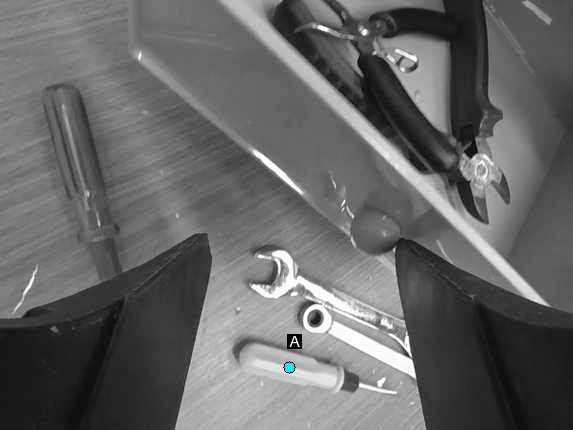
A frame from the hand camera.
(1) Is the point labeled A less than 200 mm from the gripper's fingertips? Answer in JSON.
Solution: {"result": true}
